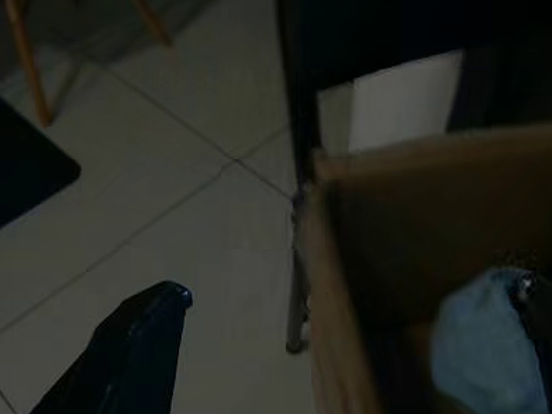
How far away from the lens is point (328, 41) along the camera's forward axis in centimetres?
34.9

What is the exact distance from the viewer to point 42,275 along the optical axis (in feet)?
3.050

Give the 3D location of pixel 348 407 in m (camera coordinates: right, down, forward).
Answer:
(0.030, 0.082, 0.235)

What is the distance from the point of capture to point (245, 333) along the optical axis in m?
0.842

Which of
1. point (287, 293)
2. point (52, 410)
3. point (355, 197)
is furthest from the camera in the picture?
point (287, 293)

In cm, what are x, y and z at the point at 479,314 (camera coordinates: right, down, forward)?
(12.6, 6.7, 35.0)

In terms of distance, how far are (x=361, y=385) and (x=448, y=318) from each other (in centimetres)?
16.7

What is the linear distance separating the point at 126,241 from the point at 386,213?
72.0 cm

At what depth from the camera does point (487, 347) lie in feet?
1.091

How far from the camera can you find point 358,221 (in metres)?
0.310

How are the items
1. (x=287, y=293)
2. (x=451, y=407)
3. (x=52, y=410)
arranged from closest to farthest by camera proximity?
(x=52, y=410) < (x=451, y=407) < (x=287, y=293)

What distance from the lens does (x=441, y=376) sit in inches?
13.59

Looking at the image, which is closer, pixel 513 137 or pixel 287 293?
pixel 513 137

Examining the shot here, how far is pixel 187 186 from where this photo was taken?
103.0 centimetres

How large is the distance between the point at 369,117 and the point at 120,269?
0.452 metres

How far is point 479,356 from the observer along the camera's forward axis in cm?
33.0

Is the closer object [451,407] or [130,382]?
[130,382]

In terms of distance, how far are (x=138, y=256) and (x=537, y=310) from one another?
0.878 meters

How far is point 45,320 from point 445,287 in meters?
0.683

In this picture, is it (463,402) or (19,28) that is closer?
(463,402)

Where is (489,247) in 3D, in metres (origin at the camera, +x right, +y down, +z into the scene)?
(0.133, 0.025, 0.352)

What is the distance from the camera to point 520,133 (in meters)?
0.299
